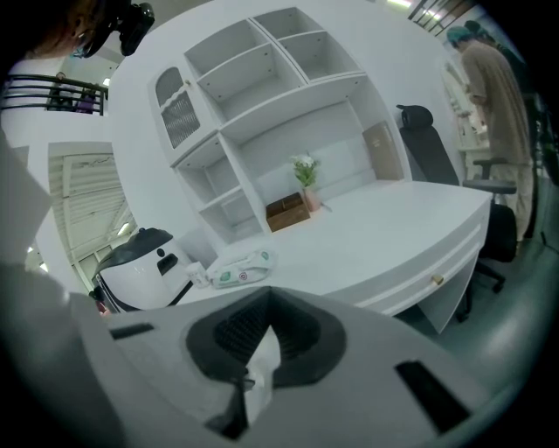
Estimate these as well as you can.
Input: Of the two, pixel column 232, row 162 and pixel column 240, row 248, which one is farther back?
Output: pixel column 240, row 248
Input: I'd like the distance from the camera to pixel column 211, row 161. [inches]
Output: 26 inches
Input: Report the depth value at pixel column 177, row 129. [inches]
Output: 17 inches
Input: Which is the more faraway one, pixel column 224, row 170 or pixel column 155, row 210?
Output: pixel column 155, row 210
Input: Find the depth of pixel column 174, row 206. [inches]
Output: 32 inches
